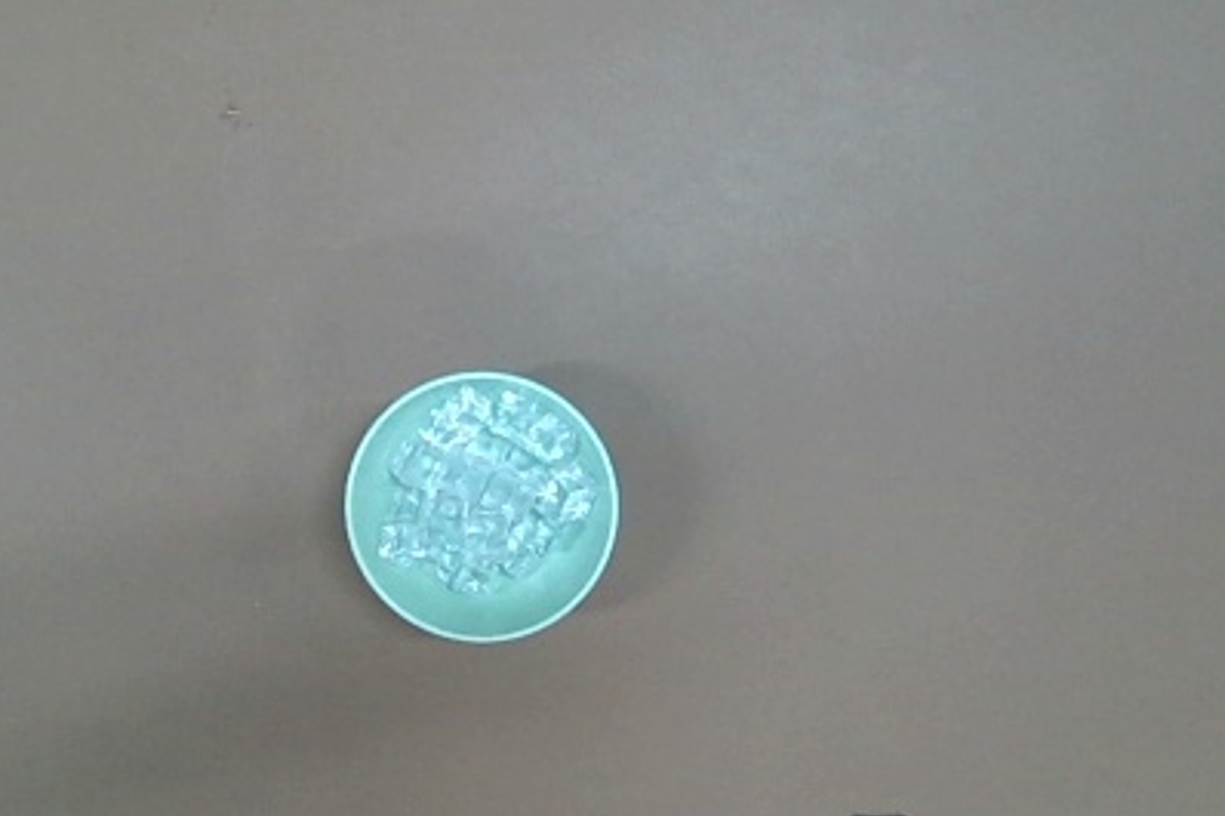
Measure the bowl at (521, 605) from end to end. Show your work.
Real size ≈ 13.5 cm
Opposite edges: (346, 508), (617, 508)
Size in pixels = 617 − 346 = 271 px
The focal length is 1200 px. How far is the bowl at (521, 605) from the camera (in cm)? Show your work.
Distance from the camera = focal length × real size / size in pixels = 1200 × 13.5 / 271 = 59.8 cm
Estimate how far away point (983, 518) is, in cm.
64.4
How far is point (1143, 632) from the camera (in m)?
0.65
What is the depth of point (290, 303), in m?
0.63
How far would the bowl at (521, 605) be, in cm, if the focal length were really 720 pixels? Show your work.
Distance from the camera = focal length × real size / size in pixels = 720 × 13.5 / 271 = 35.9 cm
